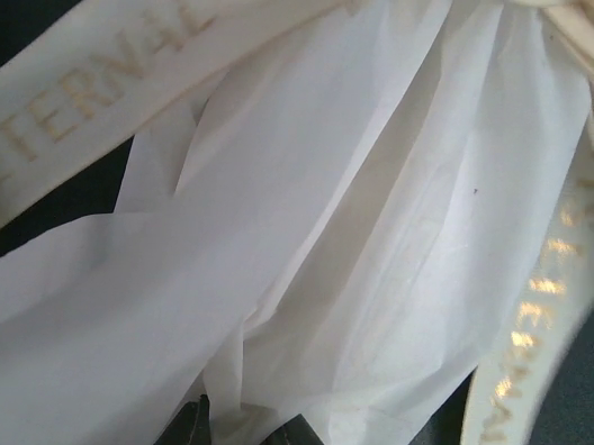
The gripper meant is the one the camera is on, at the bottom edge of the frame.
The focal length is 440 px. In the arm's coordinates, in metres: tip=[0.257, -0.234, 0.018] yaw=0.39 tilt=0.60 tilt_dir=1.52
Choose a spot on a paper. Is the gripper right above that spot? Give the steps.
Paper: at (244, 260)
Spot straight below the gripper: (237, 425)
Offset right in the image ≈ 0.001 m
Offset up in the image ≈ 0.035 m
Image right, in the arm's axes = (cos(yaw), sin(yaw)) = (cos(0.39), sin(0.39)) = (0.925, 0.380)
Image up, in the arm's axes = (-sin(yaw), cos(yaw)) = (-0.380, 0.925)
Move = offset right * image right + offset up * image up = 0.001 * (0.925, 0.380) + 0.035 * (-0.380, 0.925) = (-0.012, 0.033) m
Target = tip + move = (0.257, -0.234) + (-0.012, 0.033) = (0.245, -0.201) m
Length of the move = sqrt((-0.012)^2 + 0.033^2) = 0.035 m
Lined up (within 0.02 m)? 0.035 >= 0.02, so no
